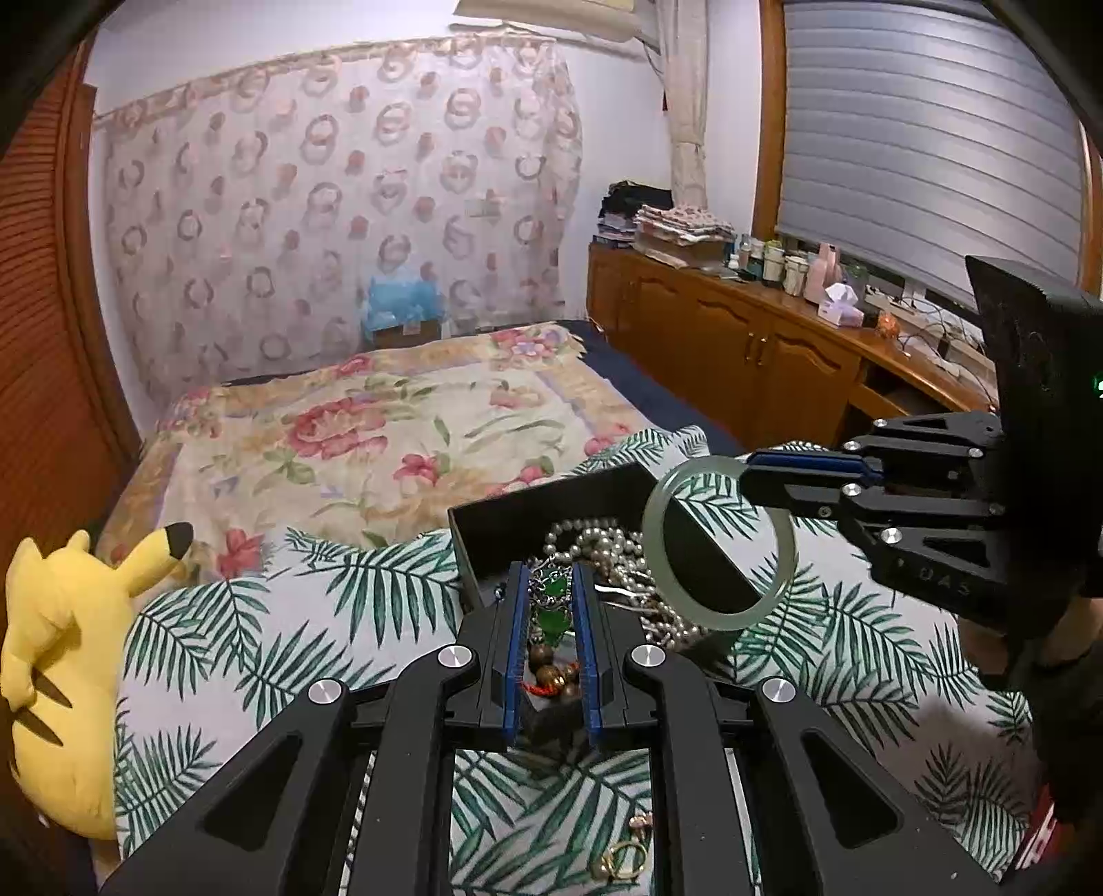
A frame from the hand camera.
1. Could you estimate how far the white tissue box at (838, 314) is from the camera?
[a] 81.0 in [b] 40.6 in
b
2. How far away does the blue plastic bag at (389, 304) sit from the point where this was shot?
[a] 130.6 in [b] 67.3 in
b
